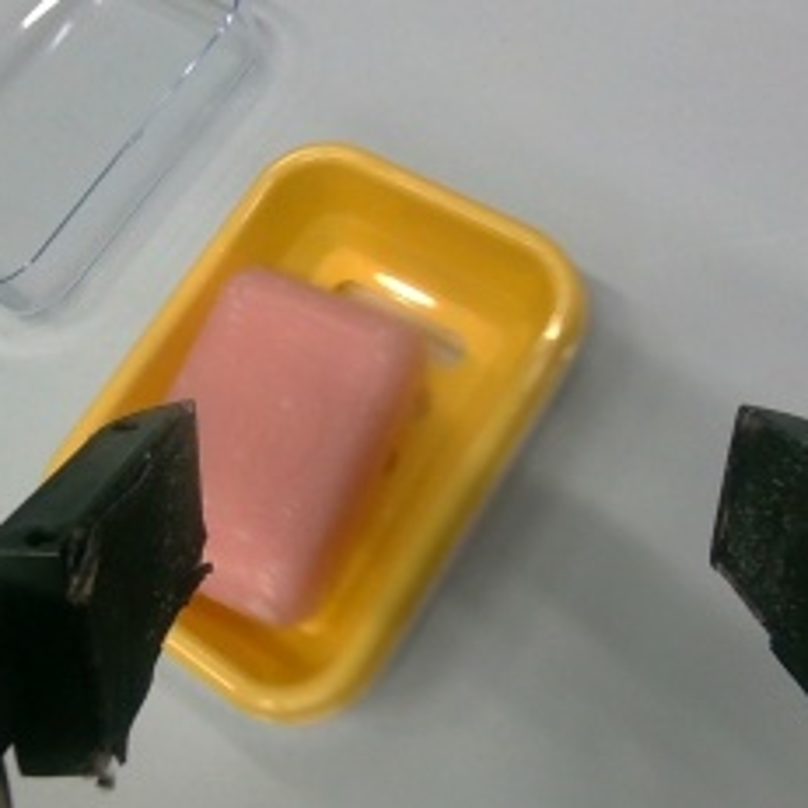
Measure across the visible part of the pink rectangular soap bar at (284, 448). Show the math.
Actual size ≈ 5.1 cm
Opposite edges: (173, 394), (364, 487)
Size in pixels = sqrt((364 - 173)^2 + (487 - 394)^2) = 212 px
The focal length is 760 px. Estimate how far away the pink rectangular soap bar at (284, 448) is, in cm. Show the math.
Distance from the camera = focal length * actual size / size in pixels = 760 * 5.1 / 212 = 18.3 cm
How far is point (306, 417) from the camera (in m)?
0.17
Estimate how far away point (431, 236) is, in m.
0.20
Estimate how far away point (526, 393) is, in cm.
17.2
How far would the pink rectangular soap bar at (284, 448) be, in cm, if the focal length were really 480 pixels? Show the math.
Distance from the camera = focal length * actual size / size in pixels = 480 * 5.1 / 212 = 11.5 cm
